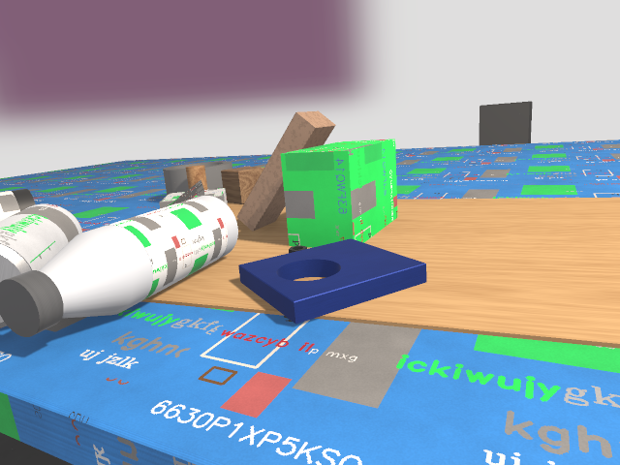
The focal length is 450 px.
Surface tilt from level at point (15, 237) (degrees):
35 degrees
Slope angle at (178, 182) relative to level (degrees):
90 degrees
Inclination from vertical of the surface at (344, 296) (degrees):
0 degrees
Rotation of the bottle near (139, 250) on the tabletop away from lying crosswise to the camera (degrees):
67 degrees
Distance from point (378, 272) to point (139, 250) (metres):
0.139 metres
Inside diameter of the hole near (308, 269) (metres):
0.040 metres
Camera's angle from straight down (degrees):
76 degrees
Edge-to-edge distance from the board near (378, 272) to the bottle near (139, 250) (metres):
0.029 metres
